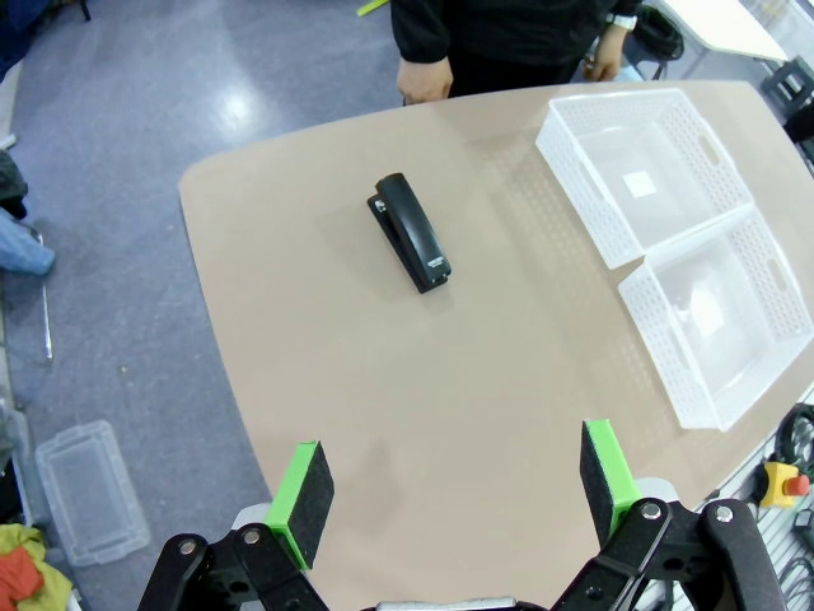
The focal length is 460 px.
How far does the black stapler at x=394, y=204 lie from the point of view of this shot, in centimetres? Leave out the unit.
43.6
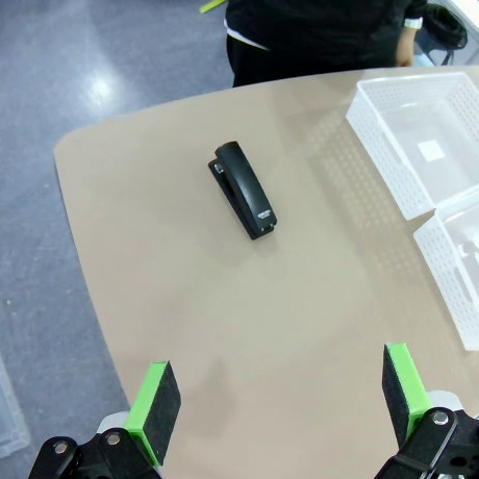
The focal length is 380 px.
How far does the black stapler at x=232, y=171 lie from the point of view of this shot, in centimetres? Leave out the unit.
43.6
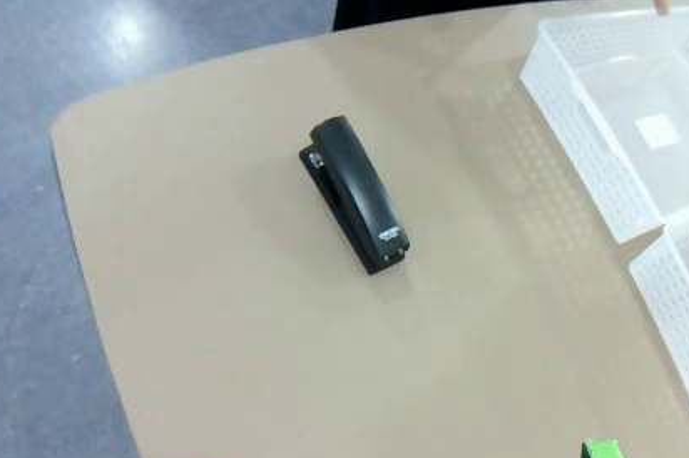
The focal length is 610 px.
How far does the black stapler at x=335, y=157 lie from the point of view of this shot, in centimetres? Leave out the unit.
43.6
